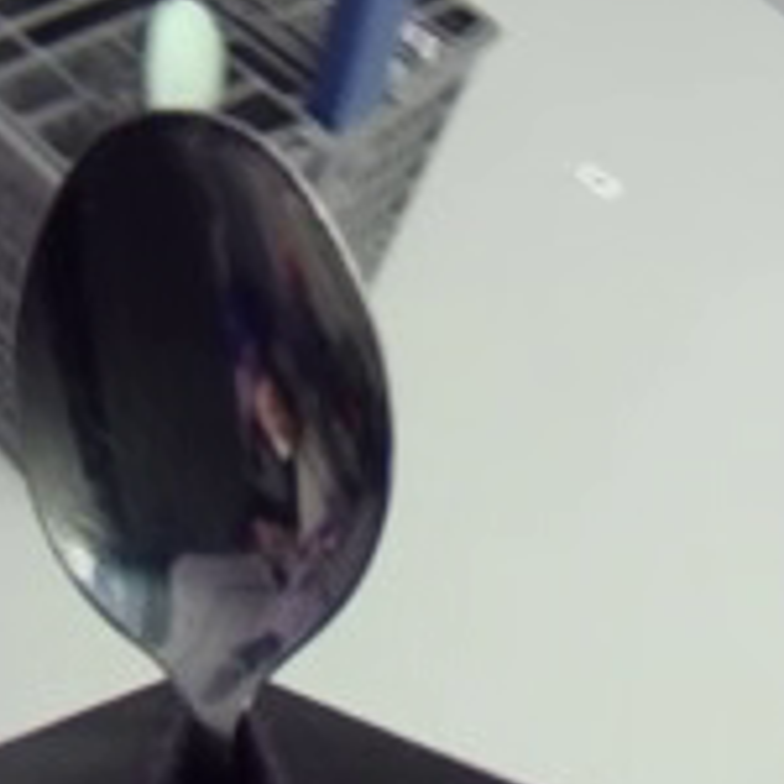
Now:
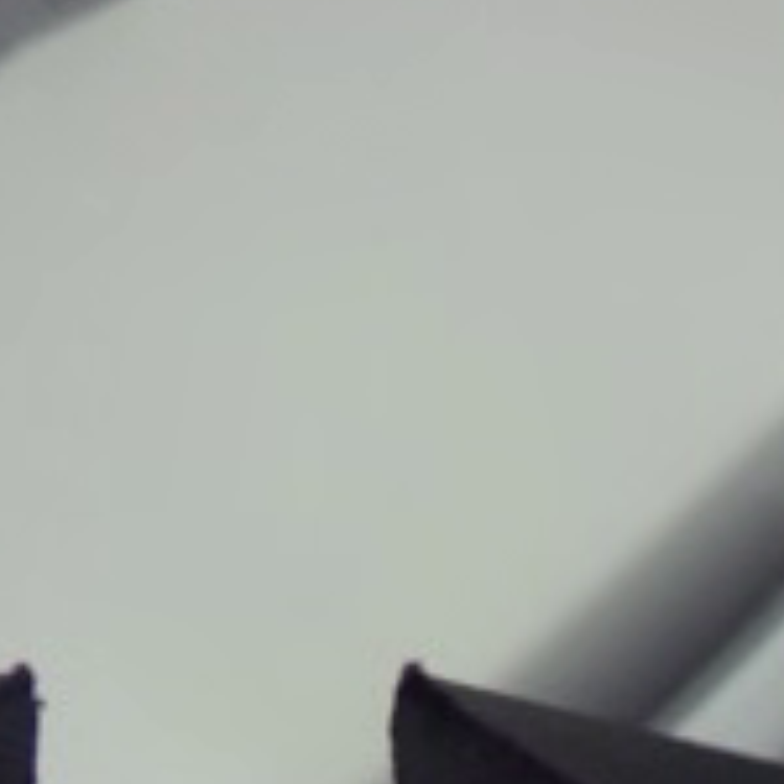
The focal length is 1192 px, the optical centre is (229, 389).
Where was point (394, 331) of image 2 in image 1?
[636, 549]
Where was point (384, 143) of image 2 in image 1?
[589, 391]
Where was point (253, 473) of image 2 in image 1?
[548, 692]
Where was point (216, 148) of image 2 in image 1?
[455, 426]
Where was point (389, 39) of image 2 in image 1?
[570, 299]
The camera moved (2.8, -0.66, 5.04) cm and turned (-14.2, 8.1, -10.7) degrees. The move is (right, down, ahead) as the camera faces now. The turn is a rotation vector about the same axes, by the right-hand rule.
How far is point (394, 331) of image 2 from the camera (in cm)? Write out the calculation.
Match in image 1: (636, 549)
Lens distortion: too large to triangulate
Estimated depth ≈ 33.6 cm
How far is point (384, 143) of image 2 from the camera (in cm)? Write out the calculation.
Match in image 1: (589, 391)
Lens distortion: too large to triangulate
Estimated depth ≈ 36.0 cm
